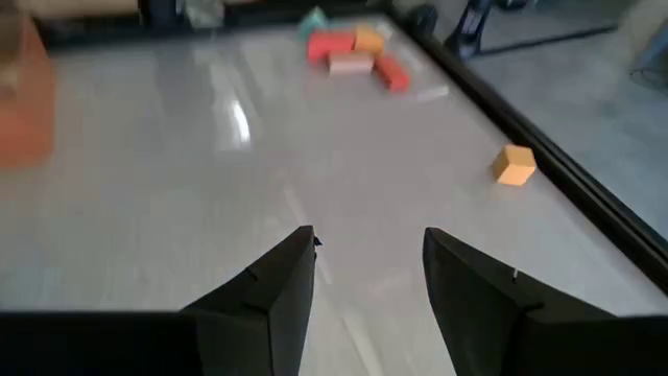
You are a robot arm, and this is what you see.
Input: If a cloth were dragged sideways across the view toward the left, which would be the final one it met, the orange block at x=514, y=166 or the red block at x=330, y=42? Return JSON.
Output: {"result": "the red block"}
Input: If the orange block at x=514, y=166 is the target, which direction of camera turn would worsen the aim, left or right? Return JSON.
Output: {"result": "left"}
Input: If you cropped rows off the bottom of the photo one at a time, which of the red block at x=330, y=42 or the orange block at x=514, y=166 would disappear first? Return JSON.
Output: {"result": "the orange block"}
